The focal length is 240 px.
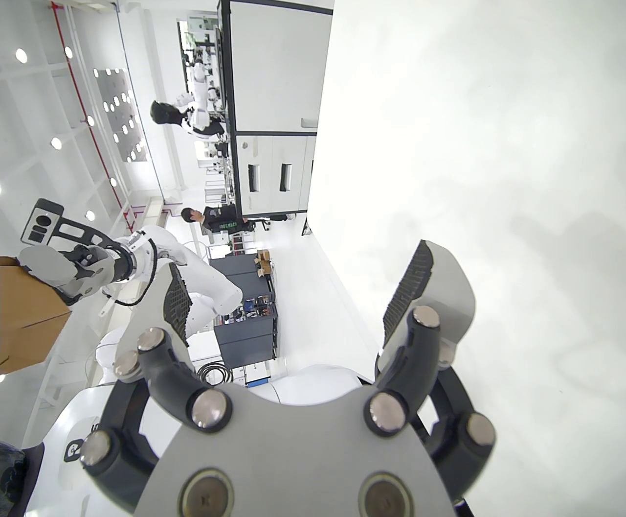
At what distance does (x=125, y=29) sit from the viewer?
13.531 ft

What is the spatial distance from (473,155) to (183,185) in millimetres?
6788

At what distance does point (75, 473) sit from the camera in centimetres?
29.2

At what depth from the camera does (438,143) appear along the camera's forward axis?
286 millimetres

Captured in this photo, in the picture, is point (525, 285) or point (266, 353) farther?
point (266, 353)

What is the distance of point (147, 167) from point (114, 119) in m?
1.184

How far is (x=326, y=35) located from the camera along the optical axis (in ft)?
2.232

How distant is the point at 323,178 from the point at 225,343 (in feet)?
12.735

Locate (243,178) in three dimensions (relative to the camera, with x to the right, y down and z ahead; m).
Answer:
(-0.235, -0.282, 0.926)

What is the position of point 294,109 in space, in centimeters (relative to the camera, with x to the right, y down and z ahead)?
(-3.0, -49.0, 80.2)

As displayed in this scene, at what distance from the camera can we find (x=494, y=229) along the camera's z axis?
235 millimetres

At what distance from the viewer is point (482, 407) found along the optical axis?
26.1 cm

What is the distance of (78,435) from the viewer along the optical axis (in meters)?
0.329

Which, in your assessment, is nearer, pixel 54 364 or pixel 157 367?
pixel 157 367

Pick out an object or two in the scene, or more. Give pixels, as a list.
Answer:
- carton [25,314]

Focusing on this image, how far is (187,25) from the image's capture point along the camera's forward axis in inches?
172.30

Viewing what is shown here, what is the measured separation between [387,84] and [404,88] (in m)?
0.044

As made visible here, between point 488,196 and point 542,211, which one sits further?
point 488,196
